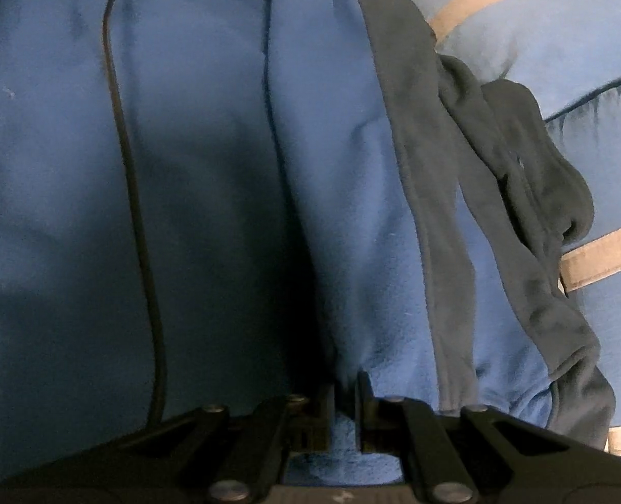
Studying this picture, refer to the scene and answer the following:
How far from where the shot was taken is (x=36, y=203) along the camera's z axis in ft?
0.502

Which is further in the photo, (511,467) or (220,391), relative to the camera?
(220,391)

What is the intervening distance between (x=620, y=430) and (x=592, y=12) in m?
0.522

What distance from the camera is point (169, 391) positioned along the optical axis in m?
0.155

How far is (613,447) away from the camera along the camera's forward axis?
0.965 feet

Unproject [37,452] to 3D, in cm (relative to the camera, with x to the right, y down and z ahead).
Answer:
(-11.9, 8.0, 11.4)

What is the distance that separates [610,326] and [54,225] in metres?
0.486

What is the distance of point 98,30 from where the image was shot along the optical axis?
0.638 feet

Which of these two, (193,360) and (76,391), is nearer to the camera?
(76,391)

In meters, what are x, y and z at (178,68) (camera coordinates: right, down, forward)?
(-0.088, -0.122, 0.221)

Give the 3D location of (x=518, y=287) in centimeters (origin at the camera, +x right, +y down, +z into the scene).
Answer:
(18.6, 2.8, 30.5)

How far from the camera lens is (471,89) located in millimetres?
362

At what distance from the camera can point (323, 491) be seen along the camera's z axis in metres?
0.053

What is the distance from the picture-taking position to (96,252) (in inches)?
6.37

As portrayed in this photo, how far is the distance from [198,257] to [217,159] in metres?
0.062

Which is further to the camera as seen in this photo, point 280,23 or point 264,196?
point 280,23

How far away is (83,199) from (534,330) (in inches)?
13.51

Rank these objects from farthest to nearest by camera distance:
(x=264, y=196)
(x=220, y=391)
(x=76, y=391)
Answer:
1. (x=264, y=196)
2. (x=220, y=391)
3. (x=76, y=391)

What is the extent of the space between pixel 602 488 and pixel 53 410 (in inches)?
7.21

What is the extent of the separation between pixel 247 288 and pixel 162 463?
0.137 m

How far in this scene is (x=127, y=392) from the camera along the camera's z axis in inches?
5.72

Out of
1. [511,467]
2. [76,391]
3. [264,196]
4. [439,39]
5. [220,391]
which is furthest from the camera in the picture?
[439,39]

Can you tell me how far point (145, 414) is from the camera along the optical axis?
0.476ft
